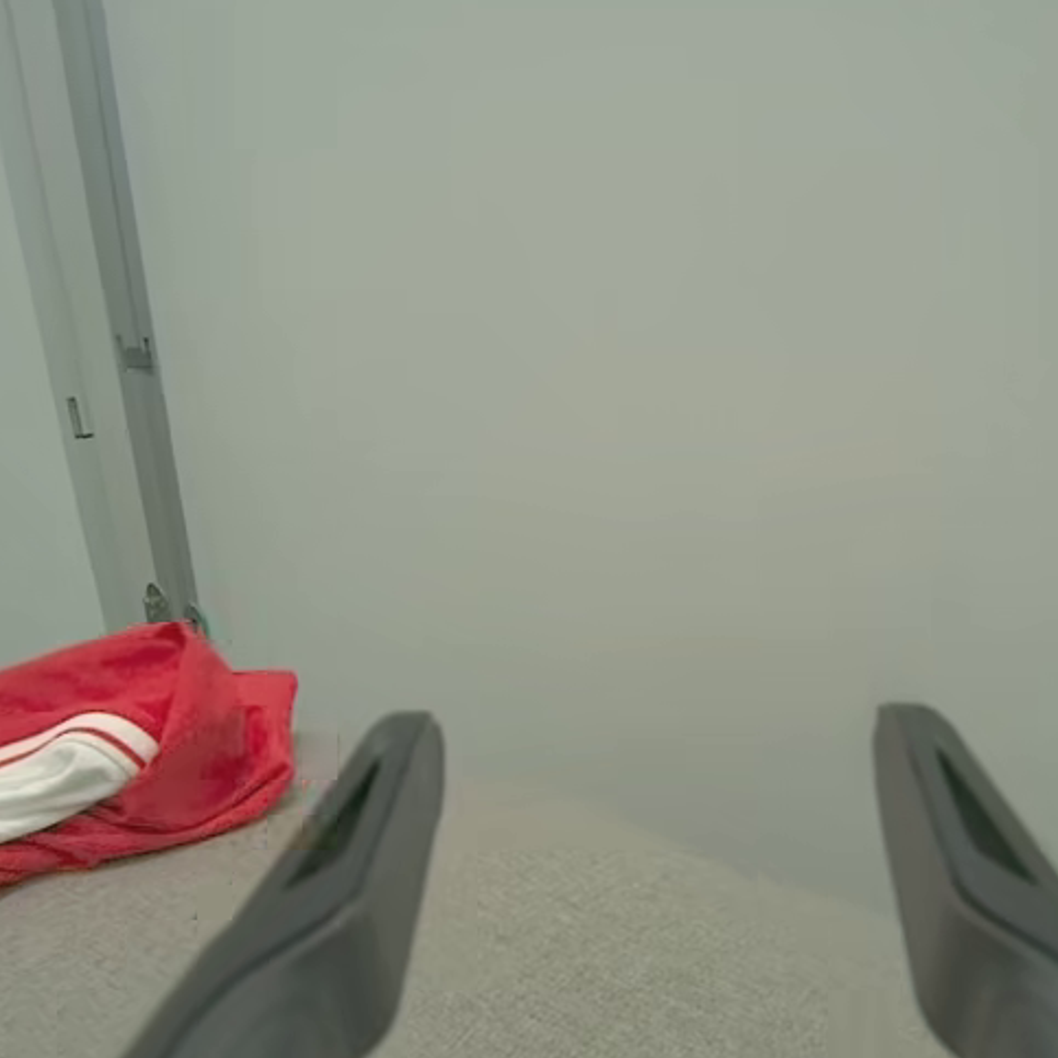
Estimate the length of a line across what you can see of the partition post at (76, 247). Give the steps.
Actual span: about 9.5 cm
Endpoints: (28, 256), (136, 238)
Span in pixels = sqrt((136 - 28)^2 + (256 - 238)^2) = 109 px
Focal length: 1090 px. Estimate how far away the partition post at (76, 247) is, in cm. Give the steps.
Depth = focal length * actual span / span in pixels = 1090 * 9.5 / 109 = 95.0 cm
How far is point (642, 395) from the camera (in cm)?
71.9
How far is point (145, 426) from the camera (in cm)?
102.1
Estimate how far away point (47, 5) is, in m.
0.861
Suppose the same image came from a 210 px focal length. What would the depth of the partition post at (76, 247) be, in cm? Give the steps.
Depth = focal length * actual span / span in pixels = 210 * 9.5 / 109 = 18.3 cm
